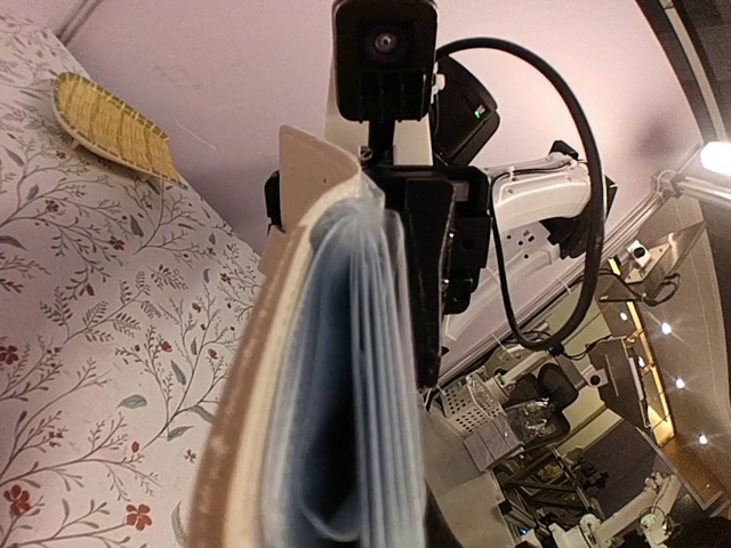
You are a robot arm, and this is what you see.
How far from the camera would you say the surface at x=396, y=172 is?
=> Looks like 0.159 meters.
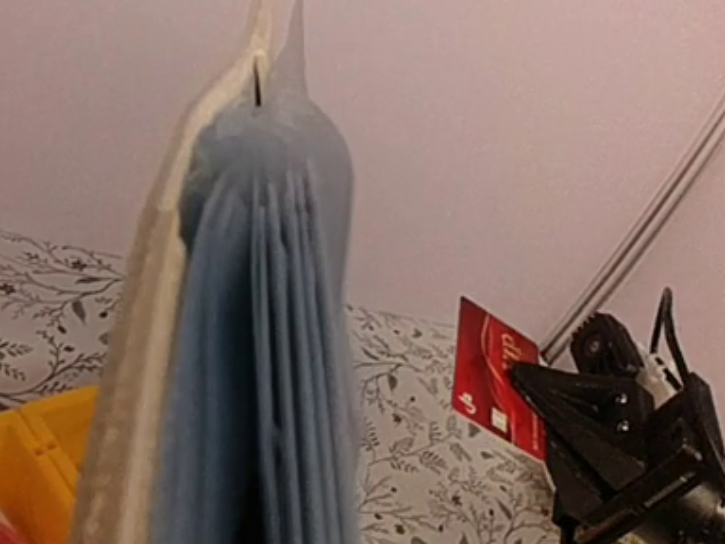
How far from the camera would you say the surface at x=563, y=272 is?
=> Looks like 0.977 meters.
